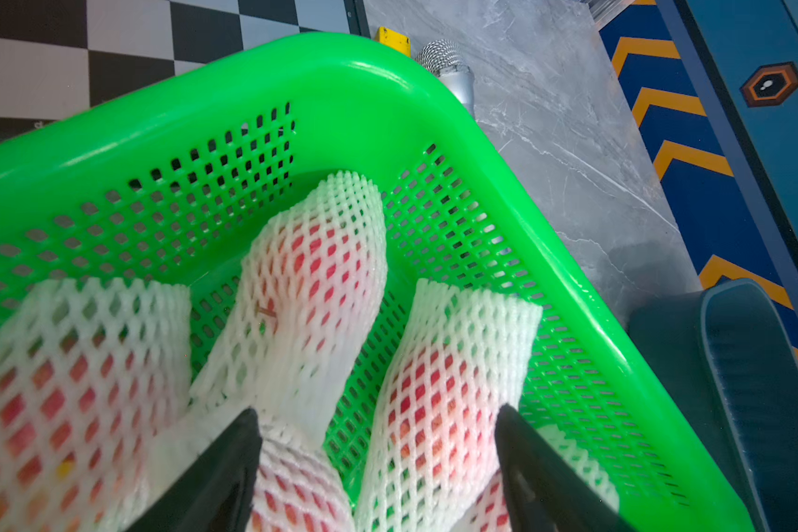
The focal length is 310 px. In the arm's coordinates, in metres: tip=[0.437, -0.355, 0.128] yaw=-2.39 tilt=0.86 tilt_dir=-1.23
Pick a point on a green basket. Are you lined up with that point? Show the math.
Green basket: at (358, 82)
Going straight down, the gripper lands at: (338, 403)
Offset right in the image: about -0.005 m, after correcting for the viewing angle (in raw pixels, the point is right of the landing spot)
Offset up in the image: about 0.128 m
Image right, in the arm's axes = (cos(yaw), sin(yaw)) = (cos(-2.39), sin(-2.39)) = (-0.731, -0.683)
Image up, in the arm's axes = (-sin(yaw), cos(yaw)) = (0.683, -0.731)
Move = offset right * image right + offset up * image up = -0.005 * (-0.731, -0.683) + 0.128 * (0.683, -0.731) = (0.091, -0.090) m
Goal = tip + move = (0.437, -0.355) + (0.091, -0.090) = (0.528, -0.445) m
Length of the move = sqrt(0.091^2 + (-0.090)^2) = 0.128 m
Lined up (within 0.02 m)? 0.128 >= 0.02, so no
